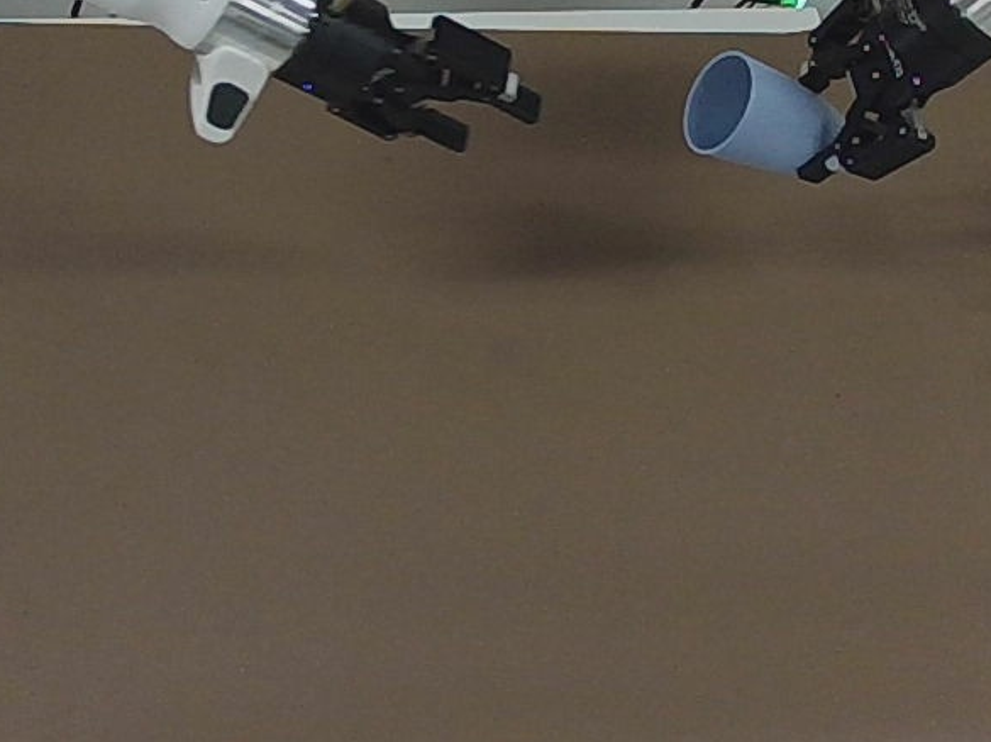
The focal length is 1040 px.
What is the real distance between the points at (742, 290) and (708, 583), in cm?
29.6
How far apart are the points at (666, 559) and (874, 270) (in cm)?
37.3
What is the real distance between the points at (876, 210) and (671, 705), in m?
0.542
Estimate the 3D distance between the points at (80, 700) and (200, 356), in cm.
30.3
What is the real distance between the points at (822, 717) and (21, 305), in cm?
80.3
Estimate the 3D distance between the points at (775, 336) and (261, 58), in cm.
58.9
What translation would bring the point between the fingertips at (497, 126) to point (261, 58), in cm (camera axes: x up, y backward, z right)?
2.8, 12.7, -13.8
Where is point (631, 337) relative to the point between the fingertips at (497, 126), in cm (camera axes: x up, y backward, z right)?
-17.8, -24.9, 12.3
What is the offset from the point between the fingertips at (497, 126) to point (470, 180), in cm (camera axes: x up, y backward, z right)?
-2.2, -35.4, -3.7
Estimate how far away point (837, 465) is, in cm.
92.7
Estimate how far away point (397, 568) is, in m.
0.868
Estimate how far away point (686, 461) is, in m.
0.926
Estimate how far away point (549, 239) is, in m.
1.068
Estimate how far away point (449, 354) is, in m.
0.988
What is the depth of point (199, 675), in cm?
81.9
